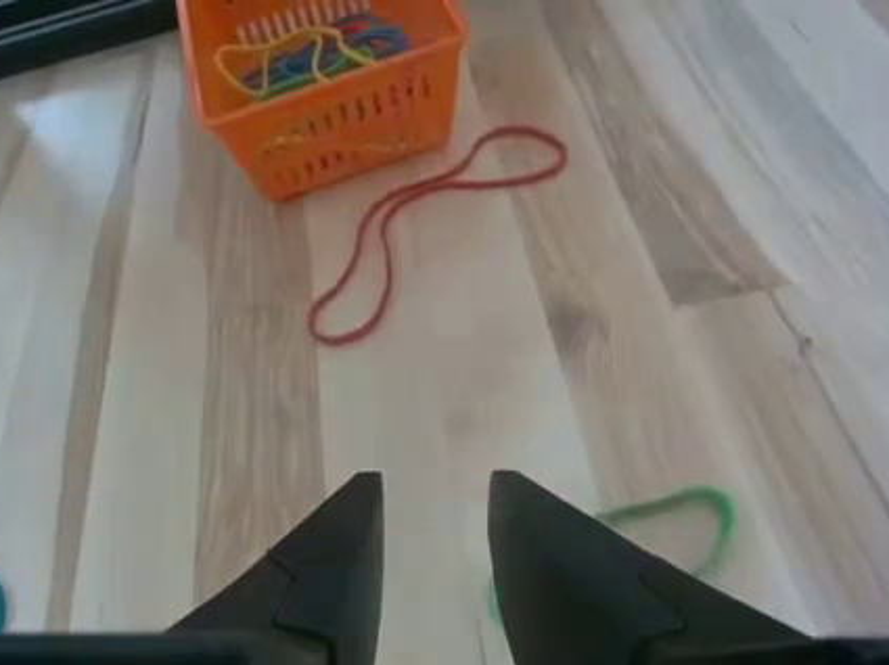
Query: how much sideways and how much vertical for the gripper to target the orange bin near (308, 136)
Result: left 39 mm, then up 52 mm
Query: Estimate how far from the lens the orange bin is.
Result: around 289 mm
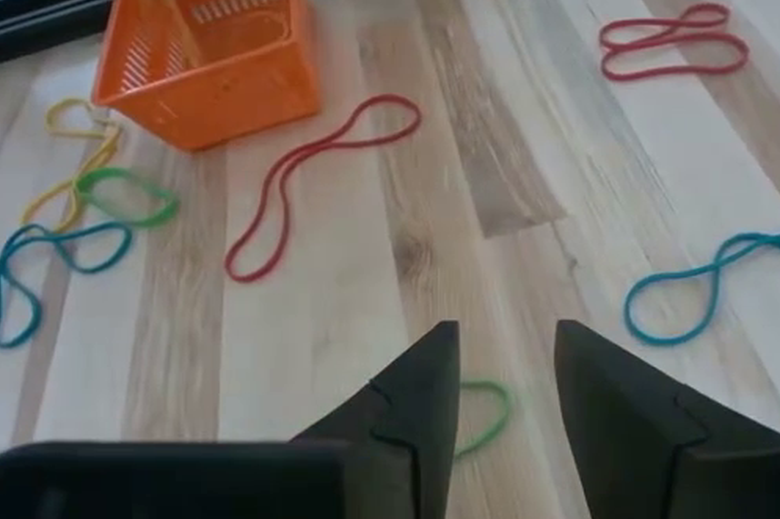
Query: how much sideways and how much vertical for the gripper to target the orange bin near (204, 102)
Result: left 148 mm, then up 36 mm
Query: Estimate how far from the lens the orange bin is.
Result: around 270 mm
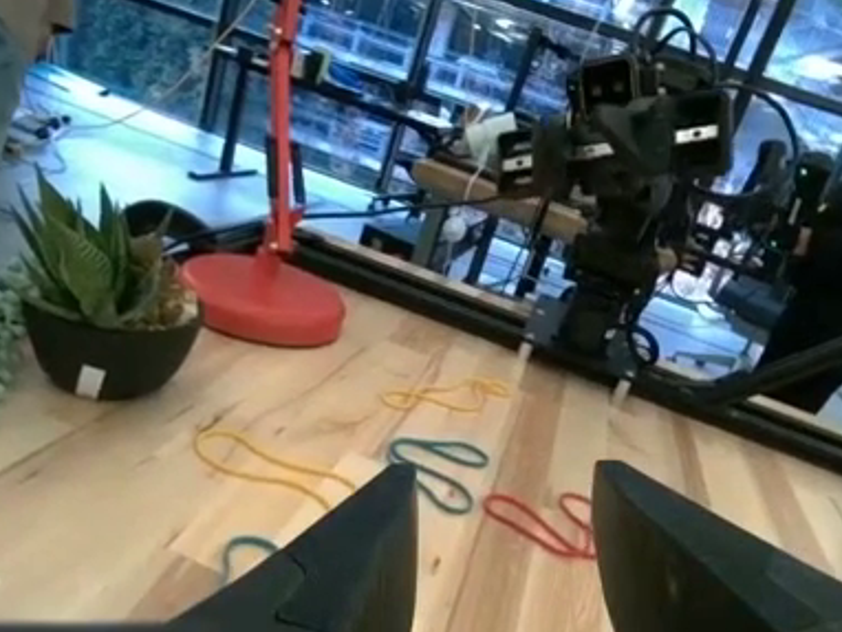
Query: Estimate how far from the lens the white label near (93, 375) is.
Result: around 414 mm
